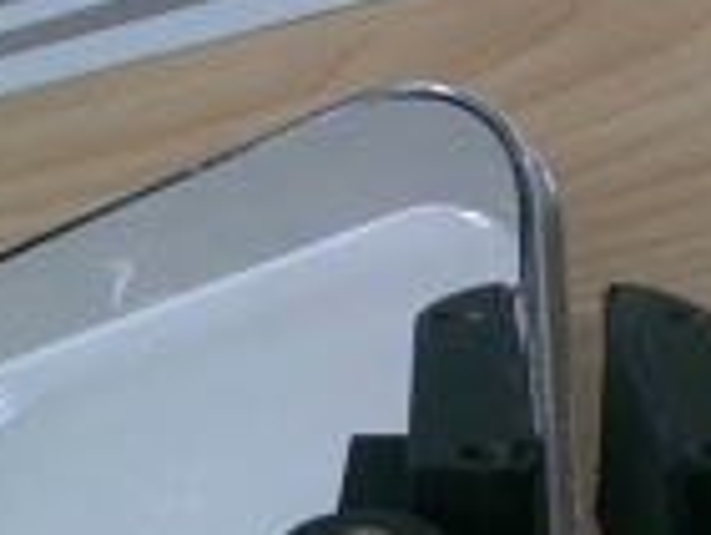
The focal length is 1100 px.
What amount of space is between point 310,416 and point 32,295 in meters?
0.06

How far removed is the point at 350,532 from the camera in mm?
70

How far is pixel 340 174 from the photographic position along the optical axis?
18.7 cm

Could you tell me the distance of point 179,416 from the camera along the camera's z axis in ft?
0.63

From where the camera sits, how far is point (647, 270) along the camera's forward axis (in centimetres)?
17.6

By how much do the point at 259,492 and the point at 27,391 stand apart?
61 mm

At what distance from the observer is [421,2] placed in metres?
0.24

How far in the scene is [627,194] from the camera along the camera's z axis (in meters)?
0.19

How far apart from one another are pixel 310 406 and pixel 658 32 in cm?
9.6

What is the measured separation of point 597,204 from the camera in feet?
0.62

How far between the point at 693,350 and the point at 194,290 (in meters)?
0.13

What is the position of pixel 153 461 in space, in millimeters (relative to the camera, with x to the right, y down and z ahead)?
(-34, 33, 189)

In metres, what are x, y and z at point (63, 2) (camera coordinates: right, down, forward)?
(-0.078, -0.071, 0.308)

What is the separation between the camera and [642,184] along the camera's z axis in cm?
18.6

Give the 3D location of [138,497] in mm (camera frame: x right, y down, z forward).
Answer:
(-36, 39, 187)

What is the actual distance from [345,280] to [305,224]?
0.01m

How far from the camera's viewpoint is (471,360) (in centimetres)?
8.7
